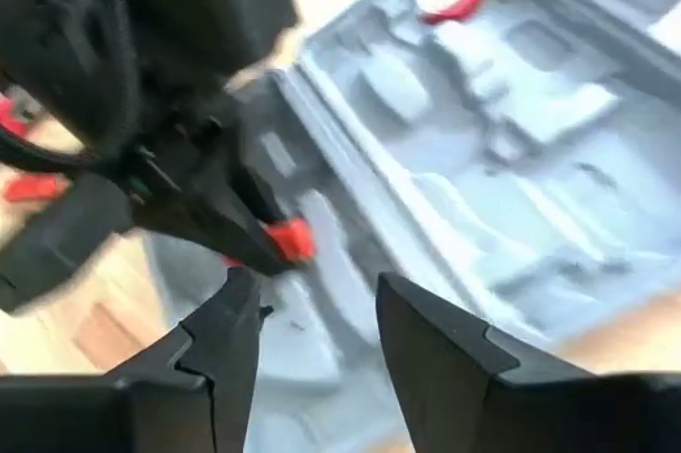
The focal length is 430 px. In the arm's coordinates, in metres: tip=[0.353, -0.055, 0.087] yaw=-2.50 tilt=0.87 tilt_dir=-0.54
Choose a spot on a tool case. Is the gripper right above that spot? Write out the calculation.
Tool case: pixel (476, 143)
Spot straight below the gripper: (397, 343)
Offset right in the picture ≈ 0.049 m
Offset up in the picture ≈ 0.094 m
Picture right, in the arm's axes = (cos(yaw), sin(yaw)) = (cos(-2.50), sin(-2.50)) = (-0.801, -0.598)
Picture up, in the arm's axes = (-sin(yaw), cos(yaw)) = (0.598, -0.801)
Move = offset right × picture right + offset up × picture up = 0.049 × (-0.801, -0.598) + 0.094 × (0.598, -0.801) = (0.017, -0.105) m
Goal = tip + move = (0.353, -0.055) + (0.017, -0.105) = (0.370, -0.160) m
Length of the move = √(0.017² + (-0.105)²) = 0.106 m
Lined up (within 0.02 m)? 0.106 ≥ 0.02, so no
